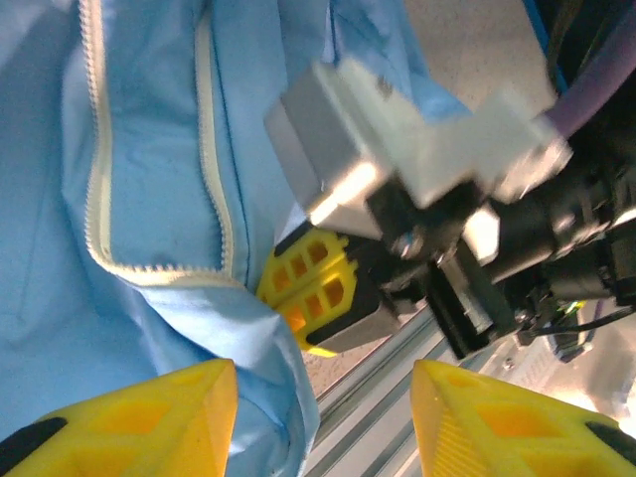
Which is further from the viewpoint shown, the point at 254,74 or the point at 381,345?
the point at 381,345

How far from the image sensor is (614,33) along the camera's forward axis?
9.8 centimetres

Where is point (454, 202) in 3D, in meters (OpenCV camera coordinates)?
(0.032, -0.008, 0.091)

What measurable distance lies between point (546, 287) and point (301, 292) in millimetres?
351

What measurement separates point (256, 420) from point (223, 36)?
199 millimetres

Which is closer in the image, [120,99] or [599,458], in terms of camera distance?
[599,458]

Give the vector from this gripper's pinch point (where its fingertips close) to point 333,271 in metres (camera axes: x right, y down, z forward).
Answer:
(0.005, -0.021, 0.064)

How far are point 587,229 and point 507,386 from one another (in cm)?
10.6

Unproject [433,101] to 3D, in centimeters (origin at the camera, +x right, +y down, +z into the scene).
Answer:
(10.3, -12.1, 34.4)

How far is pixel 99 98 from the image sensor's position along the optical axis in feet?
0.599

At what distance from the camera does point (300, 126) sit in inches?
3.97

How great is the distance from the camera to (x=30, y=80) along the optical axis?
183 mm

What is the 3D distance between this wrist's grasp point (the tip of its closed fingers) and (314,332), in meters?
0.065

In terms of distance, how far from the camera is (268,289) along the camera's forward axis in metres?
0.178

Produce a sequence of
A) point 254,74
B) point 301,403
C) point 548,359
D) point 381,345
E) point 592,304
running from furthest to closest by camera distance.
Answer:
point 592,304
point 548,359
point 381,345
point 254,74
point 301,403

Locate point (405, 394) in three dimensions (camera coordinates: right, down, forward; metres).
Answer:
(0.067, 0.118, 0.292)

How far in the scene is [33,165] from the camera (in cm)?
17.6

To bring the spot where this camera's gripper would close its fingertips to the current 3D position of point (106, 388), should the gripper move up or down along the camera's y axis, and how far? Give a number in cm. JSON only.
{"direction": "down", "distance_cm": 3.6}

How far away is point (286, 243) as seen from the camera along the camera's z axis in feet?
0.580

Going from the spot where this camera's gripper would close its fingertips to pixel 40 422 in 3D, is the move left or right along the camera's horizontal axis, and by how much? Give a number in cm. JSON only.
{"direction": "left", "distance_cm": 4.8}

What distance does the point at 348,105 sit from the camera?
9.3 centimetres

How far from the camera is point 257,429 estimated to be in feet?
0.534

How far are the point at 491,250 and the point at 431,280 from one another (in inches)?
0.97

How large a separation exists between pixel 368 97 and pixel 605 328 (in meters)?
0.583

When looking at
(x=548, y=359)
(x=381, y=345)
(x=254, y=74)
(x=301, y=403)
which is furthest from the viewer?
(x=548, y=359)

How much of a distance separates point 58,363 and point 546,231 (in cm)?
21.5

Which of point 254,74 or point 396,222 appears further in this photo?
point 254,74
